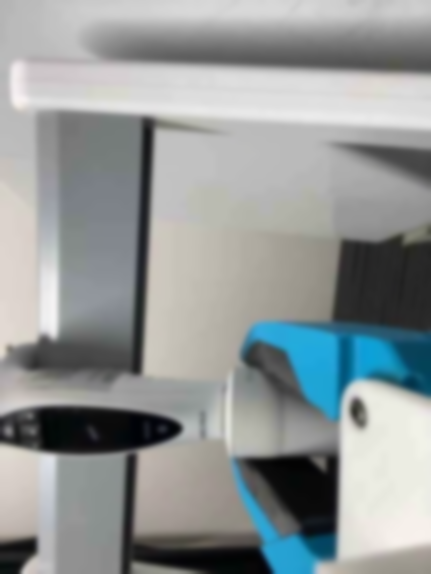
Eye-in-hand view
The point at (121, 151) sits 17.2 cm from the camera.
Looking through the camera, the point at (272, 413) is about 11.2 cm away.
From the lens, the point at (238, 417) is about 11.2 cm away.
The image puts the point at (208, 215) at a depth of 46.6 cm.
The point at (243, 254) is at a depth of 87.4 cm.
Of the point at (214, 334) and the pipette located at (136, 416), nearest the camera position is the pipette located at (136, 416).
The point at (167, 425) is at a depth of 11.8 cm.
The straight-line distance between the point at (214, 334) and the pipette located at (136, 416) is 78.9 cm.
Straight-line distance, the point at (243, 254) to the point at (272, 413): 77.1 cm.
